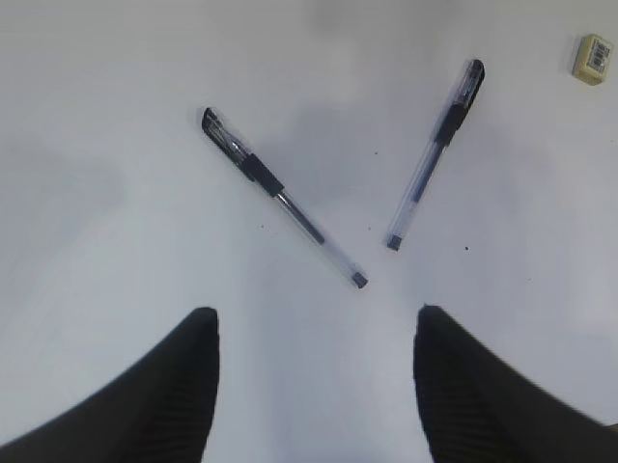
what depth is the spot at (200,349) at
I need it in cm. It's 10.0 cm away.
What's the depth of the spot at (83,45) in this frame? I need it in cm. I'd say 28.8 cm.
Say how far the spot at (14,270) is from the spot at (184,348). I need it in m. About 0.228 m apart.
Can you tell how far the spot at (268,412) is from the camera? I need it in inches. Looks like 11.8 in.
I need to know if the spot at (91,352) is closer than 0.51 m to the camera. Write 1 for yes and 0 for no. 1
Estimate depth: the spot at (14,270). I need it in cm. It's roughly 27.2 cm from the lens.
